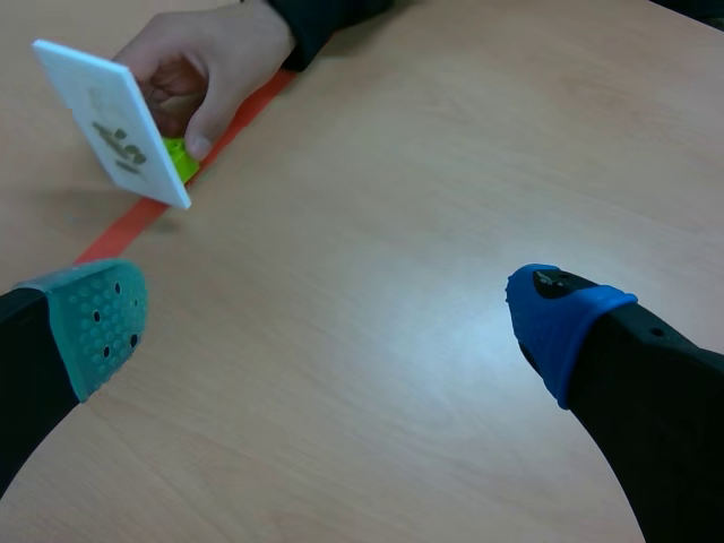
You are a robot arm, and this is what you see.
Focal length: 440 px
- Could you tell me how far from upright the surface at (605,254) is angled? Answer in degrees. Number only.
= 90
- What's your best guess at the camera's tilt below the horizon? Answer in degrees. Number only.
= 64
